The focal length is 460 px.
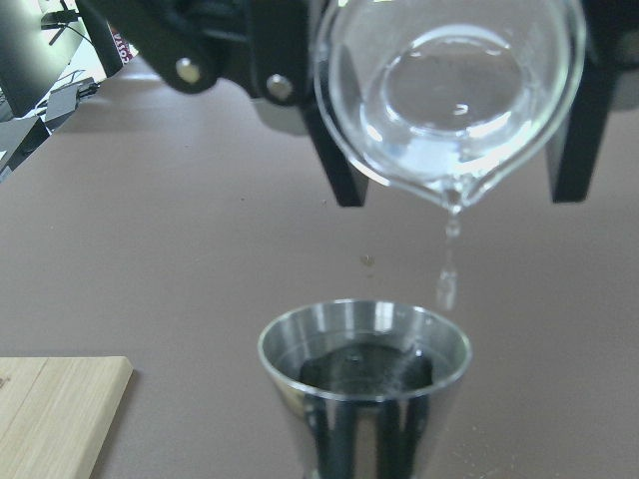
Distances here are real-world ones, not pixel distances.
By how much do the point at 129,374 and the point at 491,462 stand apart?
0.859 ft

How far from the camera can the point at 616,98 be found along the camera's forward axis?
9.0cm

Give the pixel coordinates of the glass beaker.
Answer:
(449, 89)

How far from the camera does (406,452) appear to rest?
10.0 centimetres

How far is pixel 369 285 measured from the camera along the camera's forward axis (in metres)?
0.405

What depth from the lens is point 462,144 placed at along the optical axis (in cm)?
10.8

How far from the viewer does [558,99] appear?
0.093 metres

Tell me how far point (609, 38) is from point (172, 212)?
493mm

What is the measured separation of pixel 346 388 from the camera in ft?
0.390

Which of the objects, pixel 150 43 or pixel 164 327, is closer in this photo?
pixel 150 43

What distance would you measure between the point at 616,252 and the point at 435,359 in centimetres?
37.0

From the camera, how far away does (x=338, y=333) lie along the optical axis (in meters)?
0.126

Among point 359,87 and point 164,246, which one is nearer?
point 359,87

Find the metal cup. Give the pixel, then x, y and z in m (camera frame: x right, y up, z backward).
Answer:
(365, 374), at (0.012, -0.035, -0.121)

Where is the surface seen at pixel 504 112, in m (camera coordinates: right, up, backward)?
(0.040, 0.028, -0.101)

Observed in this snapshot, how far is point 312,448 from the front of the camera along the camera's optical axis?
0.338 feet

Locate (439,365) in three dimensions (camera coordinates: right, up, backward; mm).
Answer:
(29, -30, -113)

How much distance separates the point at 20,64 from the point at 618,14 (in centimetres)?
86.1
